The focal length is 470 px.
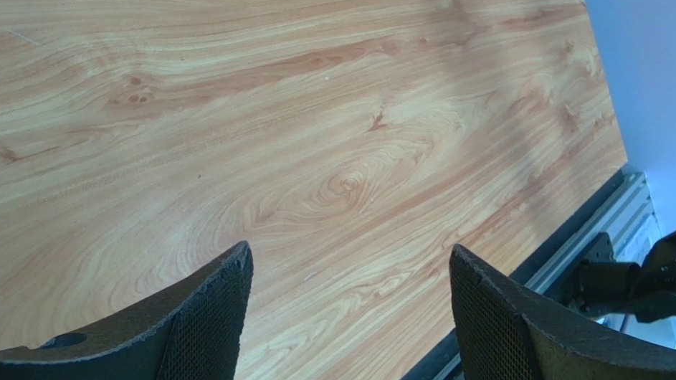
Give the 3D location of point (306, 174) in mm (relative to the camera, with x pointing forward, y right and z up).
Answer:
(349, -23, 11)

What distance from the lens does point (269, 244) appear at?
32.3 centimetres

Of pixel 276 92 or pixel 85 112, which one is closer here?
pixel 85 112

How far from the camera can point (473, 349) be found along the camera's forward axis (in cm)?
11.7

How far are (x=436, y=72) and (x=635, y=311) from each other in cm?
35.3

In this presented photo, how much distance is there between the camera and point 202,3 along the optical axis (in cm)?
31.4

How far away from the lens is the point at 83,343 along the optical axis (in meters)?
0.073

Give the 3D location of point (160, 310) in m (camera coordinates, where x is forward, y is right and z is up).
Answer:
(0.092, -0.035, -0.024)

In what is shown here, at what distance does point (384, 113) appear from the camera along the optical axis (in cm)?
40.7

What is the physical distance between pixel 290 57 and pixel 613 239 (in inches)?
22.14

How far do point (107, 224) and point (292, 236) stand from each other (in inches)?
4.78

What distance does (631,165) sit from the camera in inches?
29.93

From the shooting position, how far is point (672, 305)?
47.1cm

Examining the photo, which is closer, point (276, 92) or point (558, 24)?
point (276, 92)

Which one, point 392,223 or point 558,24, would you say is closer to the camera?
point 392,223

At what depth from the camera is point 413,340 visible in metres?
0.397

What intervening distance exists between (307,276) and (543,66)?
44.3 cm

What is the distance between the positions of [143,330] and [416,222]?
13.82 inches

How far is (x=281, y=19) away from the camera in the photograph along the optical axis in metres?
0.351

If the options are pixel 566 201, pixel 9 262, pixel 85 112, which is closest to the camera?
pixel 9 262

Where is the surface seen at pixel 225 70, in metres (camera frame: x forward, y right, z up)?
(0.319, -0.076, 0.081)

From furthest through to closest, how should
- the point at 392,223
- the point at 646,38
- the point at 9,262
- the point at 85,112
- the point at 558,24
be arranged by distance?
the point at 646,38 → the point at 558,24 → the point at 392,223 → the point at 85,112 → the point at 9,262

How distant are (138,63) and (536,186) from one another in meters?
0.452
